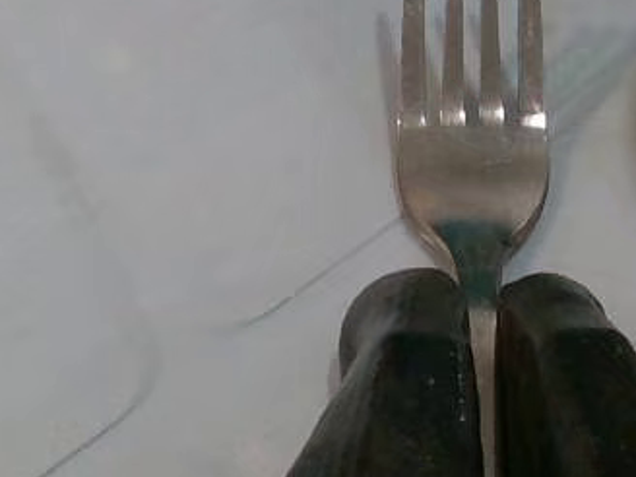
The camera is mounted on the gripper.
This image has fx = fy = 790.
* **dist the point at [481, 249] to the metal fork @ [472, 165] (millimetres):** 15
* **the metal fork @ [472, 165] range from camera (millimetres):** 122
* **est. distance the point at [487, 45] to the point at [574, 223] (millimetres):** 45
